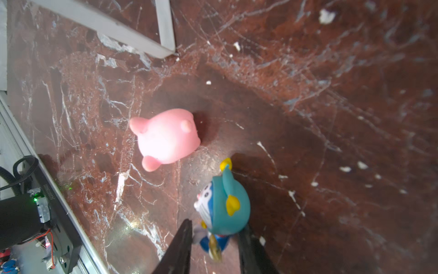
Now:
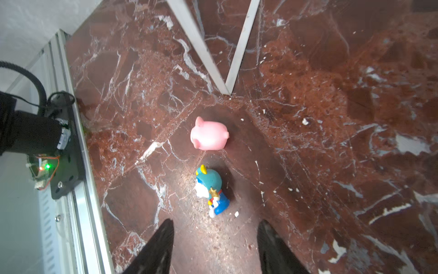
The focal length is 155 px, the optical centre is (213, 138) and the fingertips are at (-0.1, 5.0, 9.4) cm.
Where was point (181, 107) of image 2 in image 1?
[126, 112]
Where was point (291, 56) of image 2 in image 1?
out of view
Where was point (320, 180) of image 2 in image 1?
[413, 125]
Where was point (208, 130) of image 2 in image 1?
[156, 132]
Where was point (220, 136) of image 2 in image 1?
[179, 132]
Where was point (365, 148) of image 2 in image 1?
out of view
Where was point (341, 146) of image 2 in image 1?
out of view
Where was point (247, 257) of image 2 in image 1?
out of view
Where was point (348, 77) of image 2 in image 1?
out of view
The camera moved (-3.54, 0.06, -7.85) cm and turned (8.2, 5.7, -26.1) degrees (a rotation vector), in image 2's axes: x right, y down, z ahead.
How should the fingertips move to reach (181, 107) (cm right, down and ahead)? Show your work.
In image 1: (126, 112)
Lens distortion: small
Corrected for the turn = (126, 112) rotated by (-8.2, -5.7, 26.1) degrees = (125, 93)
Disparity in x = 125 − 181 = -56 px
Pixels from centre = 125 − 213 = -88 px
Depth = (focal length × move right − pixels from centre × move ahead) ÷ disparity = (155 × (-3.54) − (-88) × (-7.85)) ÷ (-56) = (-548.7 − 690.8) ÷ (-56) = -1239.5 ÷ (-56) = 22.1 cm
Right of the camera ≈ -4.6 cm
Down from the camera ≈ -4.0 cm
From the fingertips = (right, down, depth) − fingertips = (-4.6, -4.0, 22.1) − (-0.1, 5.0, 9.4) = (-4.5, -9.0, 12.7) cm
Is that point where the fingertips would close? no
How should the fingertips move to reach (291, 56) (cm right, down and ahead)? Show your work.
In image 1: out of view, so can't triangulate
Depth ≈ 17.9 cm
Right of the camera ≈ 9.0 cm
Down from the camera ≈ -8.9 cm
From the fingertips = (right, down, depth) − fingertips = (9.0, -8.9, 17.9) − (-0.1, 5.0, 9.4) = (9.1, -13.9, 8.5) cm
Is that point where the fingertips would close? no
